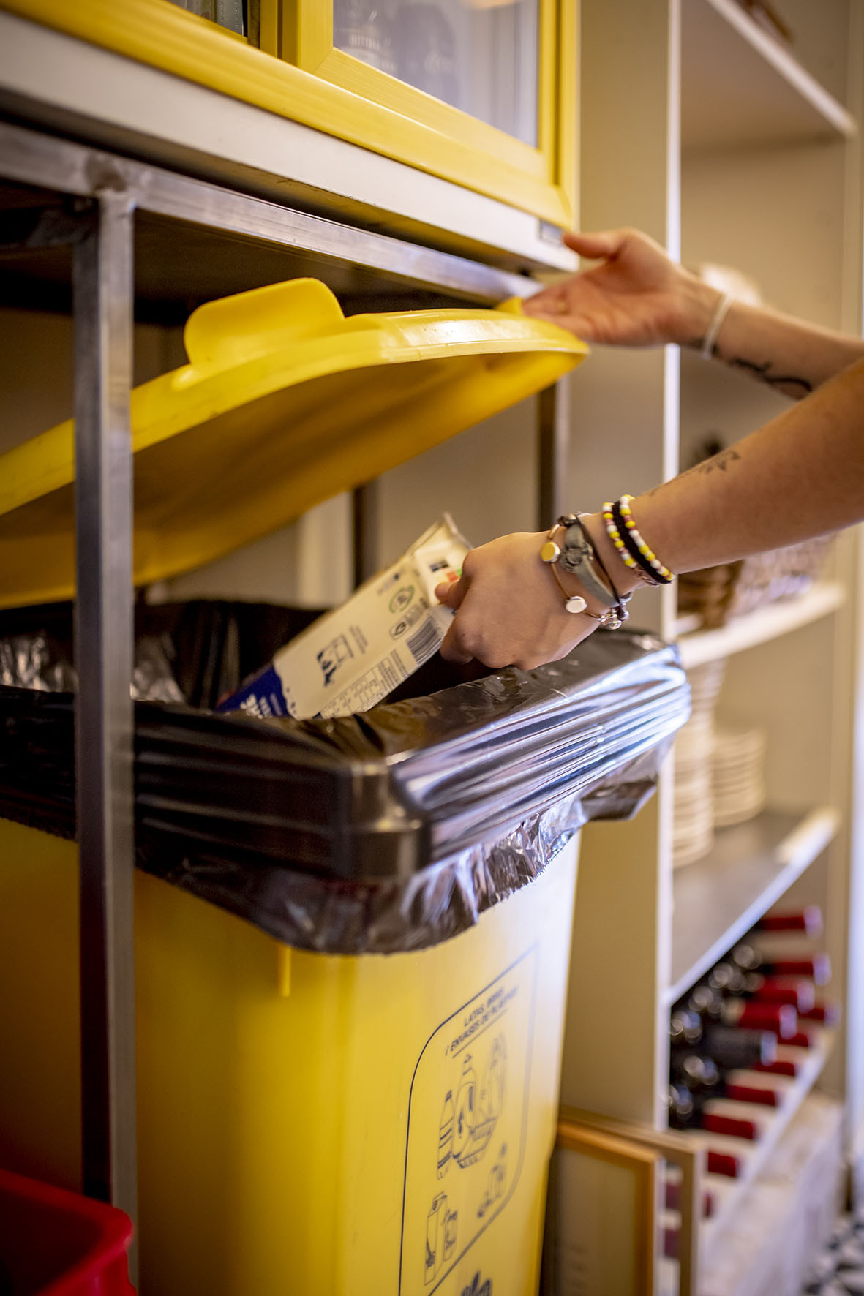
Question: Determine whether the wine bottle at (719, 1082) is located at a distance greater than 1 m from the camera.
Answer: yes

Question: quick check: the wicker basket at (751, 582) or the point at (96, 55) closer to cam?
Answer: point at (96, 55)

Question: How distant is the wine bottle at (719, 1082) from the wicker basket at (751, 582), in m?
Answer: 0.76

Question: Depth reading at the point at (657, 59), in m?
Answer: 1.68

Question: Find the depth of the point at (571, 308). Answer in m.
Answer: 1.70

Question: Camera-to-point at (463, 43) range, in m?
Answer: 1.48

